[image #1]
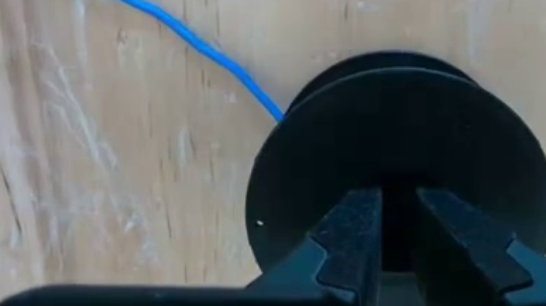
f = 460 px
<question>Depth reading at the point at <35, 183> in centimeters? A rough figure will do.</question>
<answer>15 cm.</answer>
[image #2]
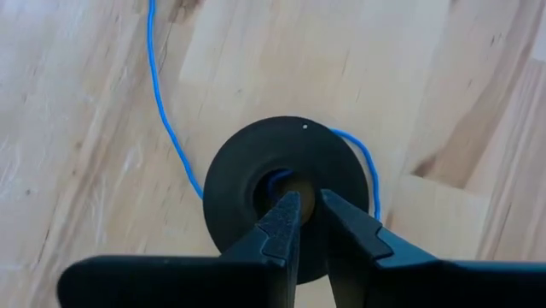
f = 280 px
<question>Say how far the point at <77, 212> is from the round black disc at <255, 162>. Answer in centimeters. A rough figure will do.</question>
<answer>12 cm.</answer>
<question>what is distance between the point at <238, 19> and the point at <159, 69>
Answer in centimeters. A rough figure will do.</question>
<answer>5 cm.</answer>
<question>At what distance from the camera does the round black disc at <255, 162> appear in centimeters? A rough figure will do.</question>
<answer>11 cm.</answer>
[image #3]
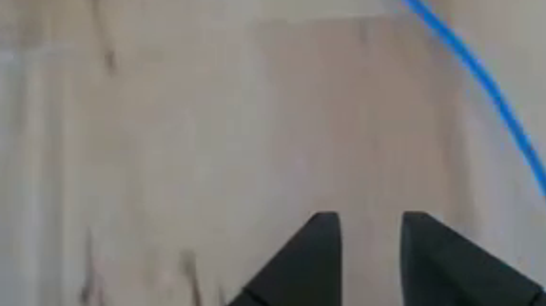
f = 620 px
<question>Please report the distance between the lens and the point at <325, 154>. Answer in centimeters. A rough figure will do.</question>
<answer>14 cm.</answer>
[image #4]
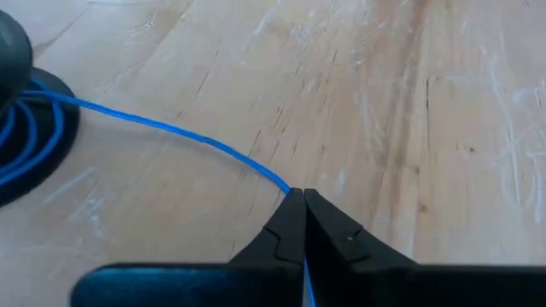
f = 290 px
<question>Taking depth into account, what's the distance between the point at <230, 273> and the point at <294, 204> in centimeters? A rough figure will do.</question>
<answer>6 cm.</answer>
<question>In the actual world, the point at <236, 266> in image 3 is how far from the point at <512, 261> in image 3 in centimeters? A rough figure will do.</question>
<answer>6 cm.</answer>
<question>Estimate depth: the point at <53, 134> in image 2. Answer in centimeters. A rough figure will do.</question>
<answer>16 cm.</answer>
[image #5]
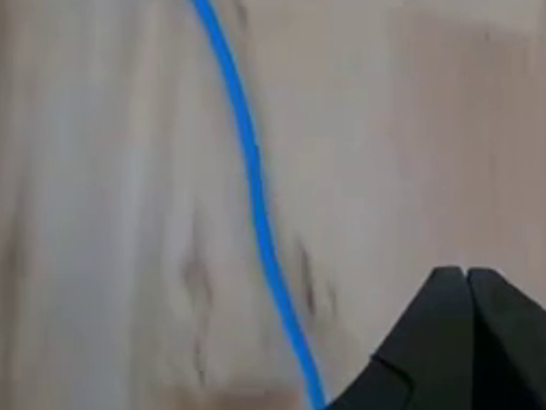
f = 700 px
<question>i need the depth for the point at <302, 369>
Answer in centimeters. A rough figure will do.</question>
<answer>14 cm.</answer>
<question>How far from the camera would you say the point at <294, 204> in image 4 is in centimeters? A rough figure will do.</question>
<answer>9 cm.</answer>
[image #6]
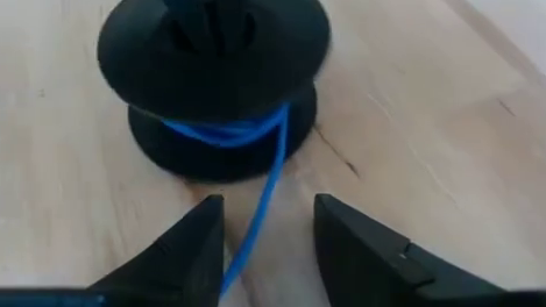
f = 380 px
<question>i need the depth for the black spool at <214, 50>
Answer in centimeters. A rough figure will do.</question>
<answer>10 cm.</answer>
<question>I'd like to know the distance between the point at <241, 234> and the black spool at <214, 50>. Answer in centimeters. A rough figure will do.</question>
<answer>5 cm.</answer>
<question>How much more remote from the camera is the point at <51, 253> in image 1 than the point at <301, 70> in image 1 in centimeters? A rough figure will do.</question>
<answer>3 cm.</answer>
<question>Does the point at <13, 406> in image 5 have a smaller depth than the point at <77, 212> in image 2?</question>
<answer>Yes.</answer>
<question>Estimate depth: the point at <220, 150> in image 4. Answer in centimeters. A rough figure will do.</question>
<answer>19 cm.</answer>
